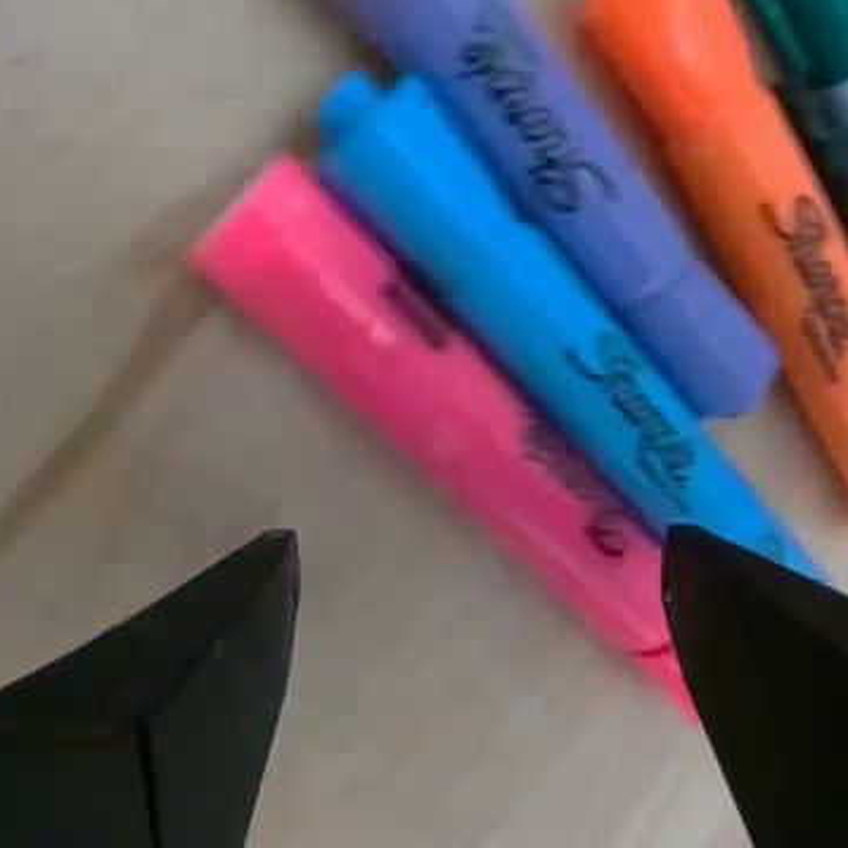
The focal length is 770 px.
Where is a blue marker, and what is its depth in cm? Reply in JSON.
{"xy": [403, 169], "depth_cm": 9.5}
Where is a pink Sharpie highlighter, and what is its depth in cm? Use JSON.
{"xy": [287, 257], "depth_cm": 9.4}
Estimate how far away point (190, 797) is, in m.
0.068
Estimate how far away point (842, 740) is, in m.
0.069
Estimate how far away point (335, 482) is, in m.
0.111
